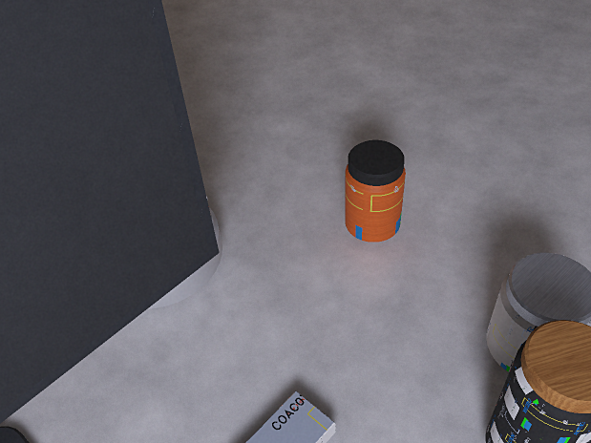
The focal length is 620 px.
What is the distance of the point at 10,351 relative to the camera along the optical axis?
0.387 metres

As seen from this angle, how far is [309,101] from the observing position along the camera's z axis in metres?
0.839

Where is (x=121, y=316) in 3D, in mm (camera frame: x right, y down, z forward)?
(-127, 69, 451)

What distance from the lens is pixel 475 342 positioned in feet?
1.890

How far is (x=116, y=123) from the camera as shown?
0.361 meters

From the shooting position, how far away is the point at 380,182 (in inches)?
23.47

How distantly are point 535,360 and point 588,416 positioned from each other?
46 millimetres

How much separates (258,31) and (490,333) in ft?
2.023

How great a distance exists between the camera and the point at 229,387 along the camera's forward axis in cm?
55.9

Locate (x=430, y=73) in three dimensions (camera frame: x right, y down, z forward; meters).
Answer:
(0.188, -0.206, 0.867)

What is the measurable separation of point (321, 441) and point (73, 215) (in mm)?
275

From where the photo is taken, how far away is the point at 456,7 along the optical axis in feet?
3.229

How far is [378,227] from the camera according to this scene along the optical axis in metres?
0.640

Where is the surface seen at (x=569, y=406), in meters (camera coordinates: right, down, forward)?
(0.171, 0.115, 0.388)

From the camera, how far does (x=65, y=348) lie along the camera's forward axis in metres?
0.423

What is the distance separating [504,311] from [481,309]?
88 millimetres
